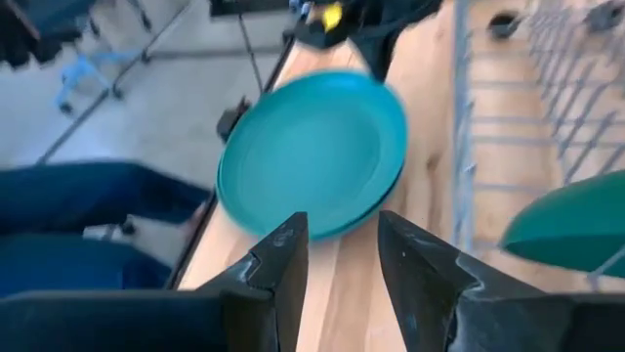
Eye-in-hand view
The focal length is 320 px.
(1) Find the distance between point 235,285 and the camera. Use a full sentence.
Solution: The scene depth at point 235,285 is 61 millimeters.
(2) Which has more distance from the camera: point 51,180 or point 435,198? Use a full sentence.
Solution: Ranking point 435,198 and point 51,180 by depth, the farther comes out as point 51,180.
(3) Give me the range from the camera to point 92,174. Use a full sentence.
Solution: Seen from the camera, point 92,174 lies at a depth of 925 millimeters.
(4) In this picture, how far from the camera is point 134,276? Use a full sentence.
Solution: Point 134,276 appears at a camera distance of 801 millimeters.
